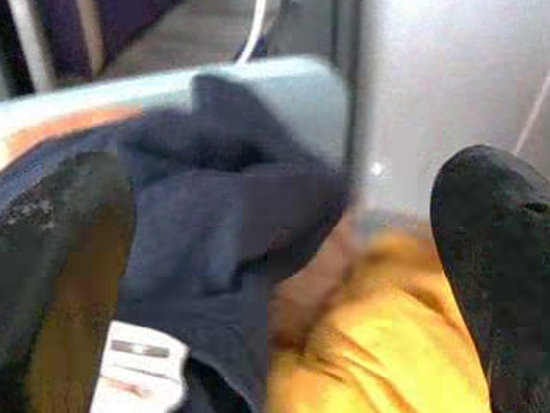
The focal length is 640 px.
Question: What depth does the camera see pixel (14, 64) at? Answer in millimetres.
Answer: The depth is 1240 millimetres.

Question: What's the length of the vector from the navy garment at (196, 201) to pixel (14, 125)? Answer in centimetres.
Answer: About 22.0 centimetres.

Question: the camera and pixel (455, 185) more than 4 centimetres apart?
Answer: Yes.

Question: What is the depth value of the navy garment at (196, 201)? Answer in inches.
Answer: It's about 9.8 inches away.

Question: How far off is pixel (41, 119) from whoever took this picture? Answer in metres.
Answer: Pixel (41, 119) sits about 0.408 metres away.

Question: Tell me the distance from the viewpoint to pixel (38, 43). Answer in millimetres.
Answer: Its depth is about 1223 millimetres.

